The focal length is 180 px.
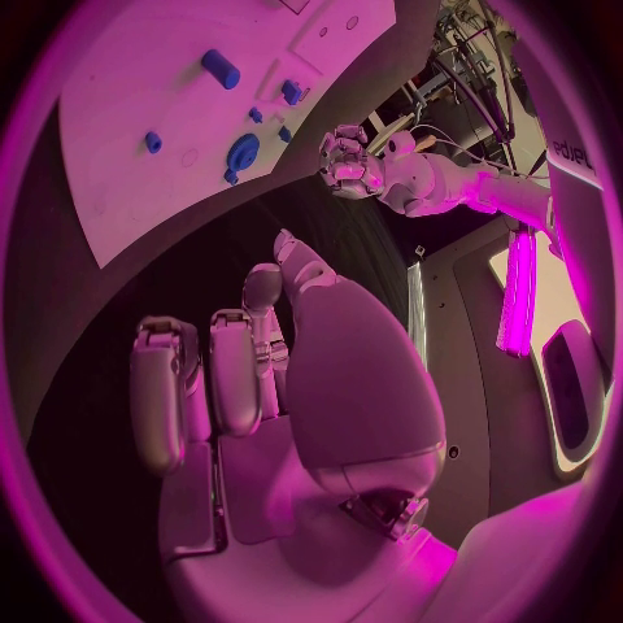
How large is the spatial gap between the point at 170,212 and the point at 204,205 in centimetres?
8.7

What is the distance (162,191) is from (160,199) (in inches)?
0.42

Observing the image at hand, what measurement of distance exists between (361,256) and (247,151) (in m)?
1.36

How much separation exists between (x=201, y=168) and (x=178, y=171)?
0.138 feet

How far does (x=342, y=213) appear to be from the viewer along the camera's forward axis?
140.3 cm

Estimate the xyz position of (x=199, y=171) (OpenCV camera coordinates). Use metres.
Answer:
(-0.153, -0.159, 0.192)

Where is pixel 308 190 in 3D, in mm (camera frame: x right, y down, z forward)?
(13, -679, 1119)

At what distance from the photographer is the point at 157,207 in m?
0.17

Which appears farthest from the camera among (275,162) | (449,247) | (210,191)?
(449,247)

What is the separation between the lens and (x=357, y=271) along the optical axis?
4.309 ft

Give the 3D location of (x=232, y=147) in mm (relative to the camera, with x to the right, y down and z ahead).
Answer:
(-111, -198, 207)

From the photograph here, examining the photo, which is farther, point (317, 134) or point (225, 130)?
point (317, 134)

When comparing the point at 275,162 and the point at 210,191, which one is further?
the point at 275,162

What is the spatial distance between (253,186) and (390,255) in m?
2.15

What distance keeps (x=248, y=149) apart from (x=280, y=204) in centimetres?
70.1

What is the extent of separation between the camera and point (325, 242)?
43.10 inches

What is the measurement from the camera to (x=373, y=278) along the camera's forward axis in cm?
150.0

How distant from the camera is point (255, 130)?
0.21m

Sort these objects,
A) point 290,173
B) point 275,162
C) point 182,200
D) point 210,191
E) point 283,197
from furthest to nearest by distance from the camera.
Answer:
point 283,197
point 290,173
point 275,162
point 210,191
point 182,200

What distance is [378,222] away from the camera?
2.14 meters

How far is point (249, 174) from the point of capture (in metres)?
0.32

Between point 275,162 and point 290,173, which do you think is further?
point 290,173

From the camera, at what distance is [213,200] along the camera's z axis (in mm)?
290
